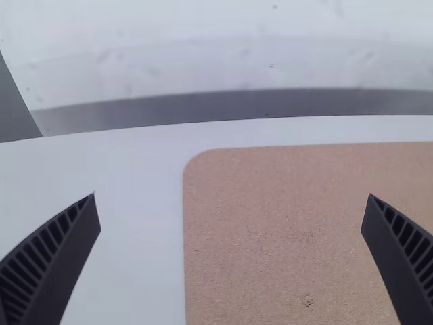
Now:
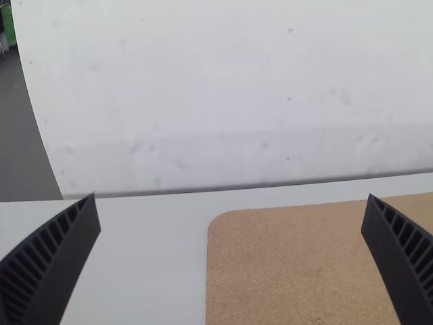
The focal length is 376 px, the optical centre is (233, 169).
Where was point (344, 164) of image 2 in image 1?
[332, 76]
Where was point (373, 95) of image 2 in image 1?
[371, 11]
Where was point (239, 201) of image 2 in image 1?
[218, 137]
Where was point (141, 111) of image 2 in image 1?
[109, 20]
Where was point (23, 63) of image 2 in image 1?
out of view
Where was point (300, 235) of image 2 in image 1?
[288, 185]
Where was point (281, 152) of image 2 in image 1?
[264, 61]
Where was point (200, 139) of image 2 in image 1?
[174, 47]
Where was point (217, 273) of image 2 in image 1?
[195, 233]
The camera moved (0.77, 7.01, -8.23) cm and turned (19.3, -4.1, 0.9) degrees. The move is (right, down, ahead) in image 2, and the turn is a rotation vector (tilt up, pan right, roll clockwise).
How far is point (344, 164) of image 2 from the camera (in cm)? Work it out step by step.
In image 1: (332, 76)
Lens distortion: too large to triangulate
Depth by eye ≈ 85.6 cm
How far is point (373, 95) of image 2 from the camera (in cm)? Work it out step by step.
In image 1: (371, 11)
Lens distortion: too large to triangulate
Depth by eye ≈ 75.4 cm
